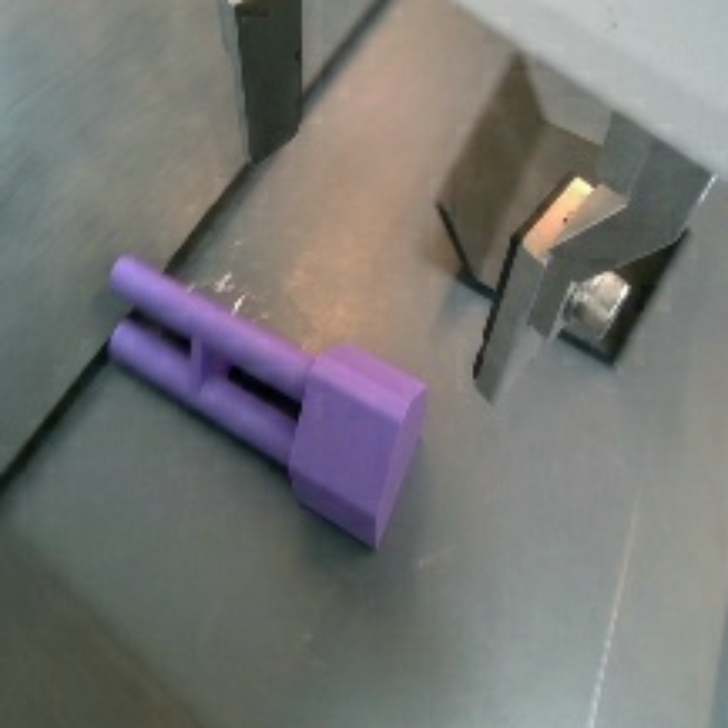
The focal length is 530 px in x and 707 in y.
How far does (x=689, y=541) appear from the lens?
23.8 centimetres

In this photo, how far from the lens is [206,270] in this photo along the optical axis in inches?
11.56

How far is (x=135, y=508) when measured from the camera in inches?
9.19

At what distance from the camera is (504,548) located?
0.233 m

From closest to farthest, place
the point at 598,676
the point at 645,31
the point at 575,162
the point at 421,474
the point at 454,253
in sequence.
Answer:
the point at 645,31, the point at 598,676, the point at 421,474, the point at 454,253, the point at 575,162

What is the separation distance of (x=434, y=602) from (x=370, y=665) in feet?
0.108

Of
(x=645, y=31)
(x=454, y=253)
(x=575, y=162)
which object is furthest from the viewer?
(x=575, y=162)

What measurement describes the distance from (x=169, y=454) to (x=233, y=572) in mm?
54

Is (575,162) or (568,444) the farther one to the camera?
(575,162)

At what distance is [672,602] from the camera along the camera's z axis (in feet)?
0.742

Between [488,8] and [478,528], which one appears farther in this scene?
[478,528]

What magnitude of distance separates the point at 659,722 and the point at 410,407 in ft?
0.427

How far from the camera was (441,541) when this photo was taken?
0.233m

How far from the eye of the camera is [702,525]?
24.1 cm

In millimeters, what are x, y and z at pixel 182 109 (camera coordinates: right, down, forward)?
(-104, -109, 292)

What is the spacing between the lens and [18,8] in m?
0.241

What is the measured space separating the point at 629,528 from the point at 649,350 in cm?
8.0

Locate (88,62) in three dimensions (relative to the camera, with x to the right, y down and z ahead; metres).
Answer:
(-0.143, -0.118, 0.260)

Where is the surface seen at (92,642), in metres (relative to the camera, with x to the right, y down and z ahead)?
(-0.104, 0.080, 0.196)

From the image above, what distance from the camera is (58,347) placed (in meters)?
0.244

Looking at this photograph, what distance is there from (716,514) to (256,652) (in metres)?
0.207

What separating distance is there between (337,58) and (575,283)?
12.73 inches

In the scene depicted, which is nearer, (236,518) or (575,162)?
(236,518)
